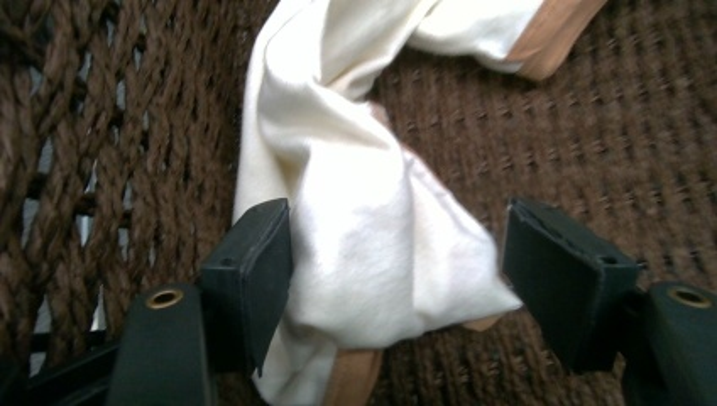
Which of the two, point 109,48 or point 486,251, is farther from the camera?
point 486,251

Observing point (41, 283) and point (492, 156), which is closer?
point (41, 283)

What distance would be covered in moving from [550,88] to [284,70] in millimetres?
134

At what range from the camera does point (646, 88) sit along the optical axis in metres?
0.17

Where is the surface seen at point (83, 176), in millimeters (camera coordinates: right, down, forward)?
(-56, -5, 74)

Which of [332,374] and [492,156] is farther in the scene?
[492,156]

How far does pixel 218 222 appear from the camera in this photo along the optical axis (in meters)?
0.13

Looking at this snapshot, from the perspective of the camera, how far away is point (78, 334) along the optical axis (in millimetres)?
69

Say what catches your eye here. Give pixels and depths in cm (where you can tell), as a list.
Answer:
- tan band (553, 39)
- cream cloth (364, 246): 9.1 cm
- woven side wall (110, 153): 8.3 cm

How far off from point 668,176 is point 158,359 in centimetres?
19.6

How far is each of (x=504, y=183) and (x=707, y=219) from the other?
0.268 ft

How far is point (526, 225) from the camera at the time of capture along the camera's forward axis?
0.291 ft

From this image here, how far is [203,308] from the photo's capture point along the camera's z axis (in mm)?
64

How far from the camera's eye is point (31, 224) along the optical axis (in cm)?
6.2

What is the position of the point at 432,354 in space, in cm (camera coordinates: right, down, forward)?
(2.9, 5.9, 14.2)

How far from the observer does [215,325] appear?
0.07 m

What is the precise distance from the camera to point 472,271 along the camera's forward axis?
10.9 cm

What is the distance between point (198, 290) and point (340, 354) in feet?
0.16
